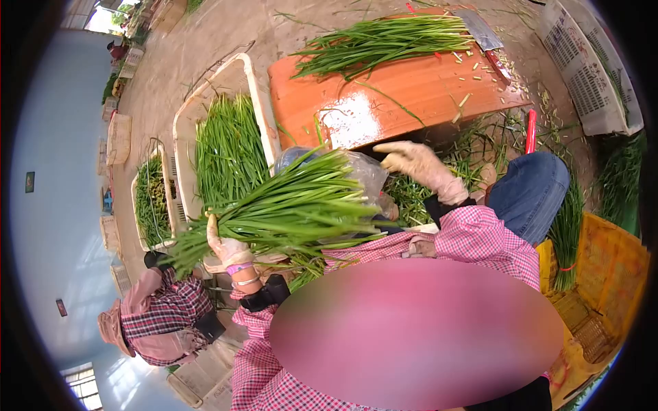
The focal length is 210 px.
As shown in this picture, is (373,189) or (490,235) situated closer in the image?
(490,235)

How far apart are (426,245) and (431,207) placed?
0.271ft

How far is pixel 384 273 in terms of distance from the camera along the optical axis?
33.2cm

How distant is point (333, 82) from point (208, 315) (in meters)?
1.113

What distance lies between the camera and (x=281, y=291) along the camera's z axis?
35.1 centimetres

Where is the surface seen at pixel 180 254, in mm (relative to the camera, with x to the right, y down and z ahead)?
(-325, 118, 351)

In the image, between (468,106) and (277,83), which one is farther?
(277,83)

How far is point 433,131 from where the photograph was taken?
0.651 m

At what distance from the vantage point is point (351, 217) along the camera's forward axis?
15.60 inches

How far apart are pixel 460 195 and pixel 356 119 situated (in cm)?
32.1

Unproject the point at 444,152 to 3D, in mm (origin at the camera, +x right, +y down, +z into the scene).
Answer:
(391, -164, 668)

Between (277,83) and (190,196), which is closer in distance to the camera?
(277,83)

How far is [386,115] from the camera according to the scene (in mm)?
492

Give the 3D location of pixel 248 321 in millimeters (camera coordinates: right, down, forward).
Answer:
(-149, 213, 301)

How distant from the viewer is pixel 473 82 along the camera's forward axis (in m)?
0.407

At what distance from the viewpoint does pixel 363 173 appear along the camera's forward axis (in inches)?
19.71

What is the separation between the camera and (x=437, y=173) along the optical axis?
0.335 m

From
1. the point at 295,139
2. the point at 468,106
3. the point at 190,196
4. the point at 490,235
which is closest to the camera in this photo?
the point at 490,235

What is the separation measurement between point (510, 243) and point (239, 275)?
0.504 m

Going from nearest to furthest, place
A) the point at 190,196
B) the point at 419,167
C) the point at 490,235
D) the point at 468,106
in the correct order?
the point at 490,235 → the point at 419,167 → the point at 468,106 → the point at 190,196

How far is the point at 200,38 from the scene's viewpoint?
3.652 feet

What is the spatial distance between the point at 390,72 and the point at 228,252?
0.571 metres

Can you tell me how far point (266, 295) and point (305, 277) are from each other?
40.0 cm
